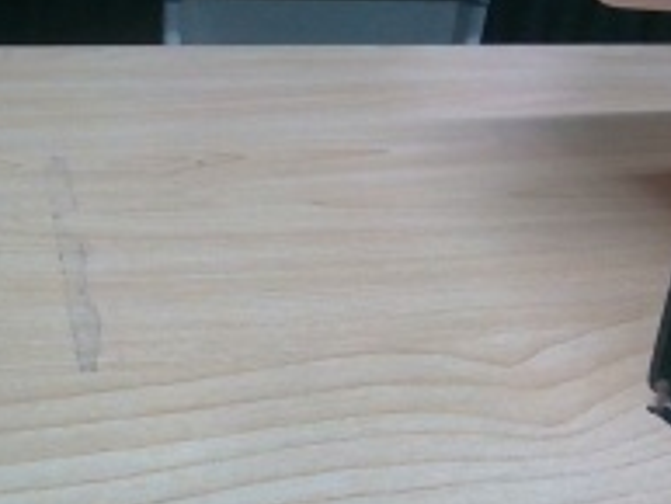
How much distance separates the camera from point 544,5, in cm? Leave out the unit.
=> 169.6
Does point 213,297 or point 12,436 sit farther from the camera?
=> point 213,297
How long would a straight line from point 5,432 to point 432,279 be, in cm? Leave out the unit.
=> 15.7
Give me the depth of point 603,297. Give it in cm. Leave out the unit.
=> 28.7
